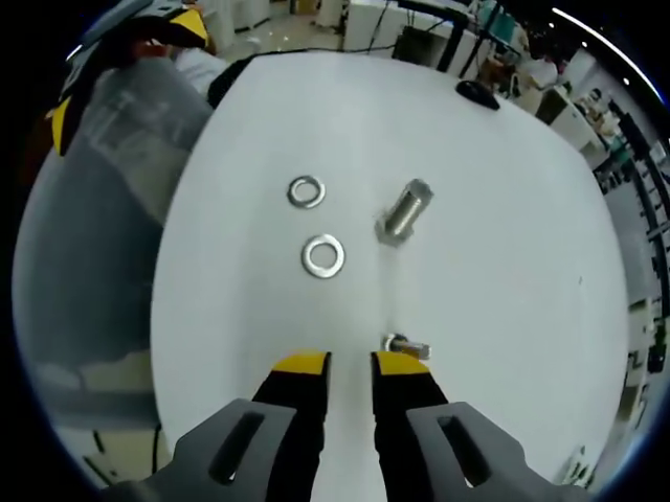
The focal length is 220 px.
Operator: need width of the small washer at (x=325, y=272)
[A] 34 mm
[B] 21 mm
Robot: A
